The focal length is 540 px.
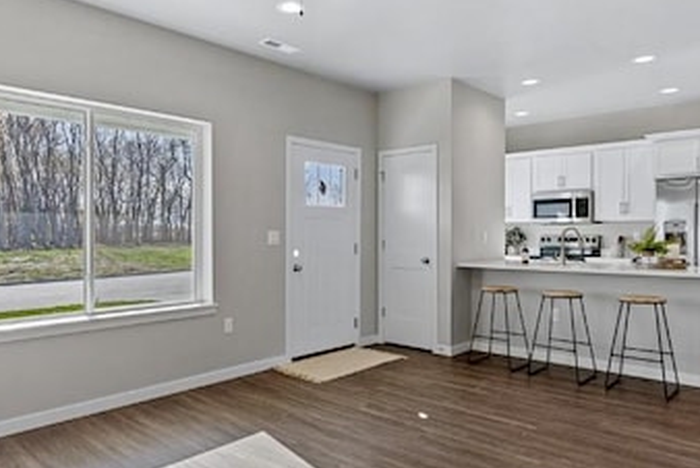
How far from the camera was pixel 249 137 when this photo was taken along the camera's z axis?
4.78 meters

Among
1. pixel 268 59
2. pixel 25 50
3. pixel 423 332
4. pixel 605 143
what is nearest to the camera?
pixel 25 50

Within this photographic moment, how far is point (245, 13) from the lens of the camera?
3.86m

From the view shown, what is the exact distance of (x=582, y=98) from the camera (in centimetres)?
674

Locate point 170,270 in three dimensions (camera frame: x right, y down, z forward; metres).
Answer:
(-1.47, 0.29, 4.33)

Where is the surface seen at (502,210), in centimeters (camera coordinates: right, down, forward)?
(177, -28, 653)

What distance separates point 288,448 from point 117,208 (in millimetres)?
2171

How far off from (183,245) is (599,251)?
583 centimetres

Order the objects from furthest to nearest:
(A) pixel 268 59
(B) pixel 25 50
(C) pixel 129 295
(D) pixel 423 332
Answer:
(D) pixel 423 332 > (A) pixel 268 59 > (C) pixel 129 295 > (B) pixel 25 50

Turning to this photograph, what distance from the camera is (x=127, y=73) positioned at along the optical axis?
12.8ft

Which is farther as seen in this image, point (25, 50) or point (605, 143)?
point (605, 143)

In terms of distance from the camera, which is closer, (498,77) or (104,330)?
(104,330)

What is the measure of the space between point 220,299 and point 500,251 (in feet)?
11.5

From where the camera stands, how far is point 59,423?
3473 millimetres

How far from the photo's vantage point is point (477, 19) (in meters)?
4.09

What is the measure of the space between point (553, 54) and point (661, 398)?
2984 millimetres

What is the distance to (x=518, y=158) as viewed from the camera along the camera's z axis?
8.16 meters

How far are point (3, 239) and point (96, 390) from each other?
3.96 feet

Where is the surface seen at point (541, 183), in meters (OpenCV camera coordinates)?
(2.71, -0.73, 7.94)

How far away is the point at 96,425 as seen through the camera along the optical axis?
11.4 ft

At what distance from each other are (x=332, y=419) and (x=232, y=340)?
1371 mm

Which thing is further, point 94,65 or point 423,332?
point 423,332

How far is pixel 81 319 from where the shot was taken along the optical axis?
11.9ft
